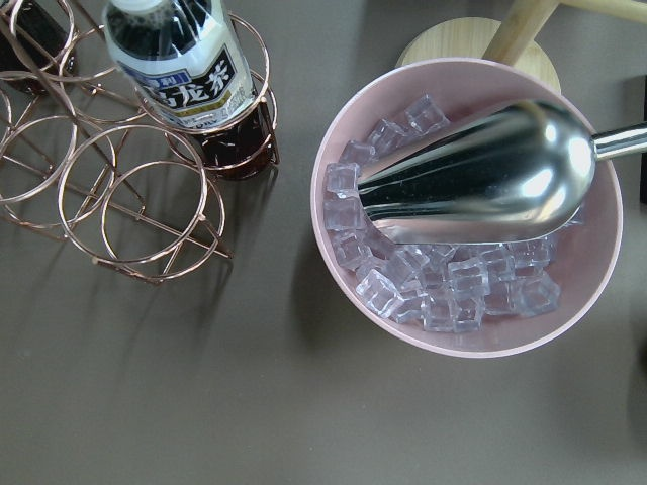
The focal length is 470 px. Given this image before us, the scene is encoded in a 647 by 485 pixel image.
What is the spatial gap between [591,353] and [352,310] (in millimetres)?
196

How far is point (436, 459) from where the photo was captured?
1.166 ft

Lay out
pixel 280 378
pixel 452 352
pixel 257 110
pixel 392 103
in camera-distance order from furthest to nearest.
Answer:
pixel 280 378, pixel 392 103, pixel 257 110, pixel 452 352

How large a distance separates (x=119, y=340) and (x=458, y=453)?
0.277 meters

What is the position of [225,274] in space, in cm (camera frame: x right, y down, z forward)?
(-8.1, 2.7, 38.2)

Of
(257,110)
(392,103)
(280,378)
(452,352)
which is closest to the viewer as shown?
(452,352)

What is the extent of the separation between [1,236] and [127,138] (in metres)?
0.130

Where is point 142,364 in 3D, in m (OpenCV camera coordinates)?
(-0.143, 0.096, 0.365)

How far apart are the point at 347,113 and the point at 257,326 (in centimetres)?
17.9

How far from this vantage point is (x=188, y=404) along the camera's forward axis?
1.180 ft

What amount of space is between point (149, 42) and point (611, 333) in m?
0.391

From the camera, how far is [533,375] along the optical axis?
371 mm

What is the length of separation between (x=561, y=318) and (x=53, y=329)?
1.219 feet

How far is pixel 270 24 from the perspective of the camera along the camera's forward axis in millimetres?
432

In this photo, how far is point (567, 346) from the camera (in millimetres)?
376

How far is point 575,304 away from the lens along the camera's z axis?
294mm

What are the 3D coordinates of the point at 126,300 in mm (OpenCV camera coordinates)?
(-159, 48, 375)

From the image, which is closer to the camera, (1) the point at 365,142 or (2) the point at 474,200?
(2) the point at 474,200

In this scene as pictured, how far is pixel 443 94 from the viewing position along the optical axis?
1.132 ft

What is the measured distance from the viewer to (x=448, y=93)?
0.344 meters

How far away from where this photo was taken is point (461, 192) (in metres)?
0.295

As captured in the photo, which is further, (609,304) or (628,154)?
(609,304)

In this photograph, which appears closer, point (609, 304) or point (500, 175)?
point (500, 175)
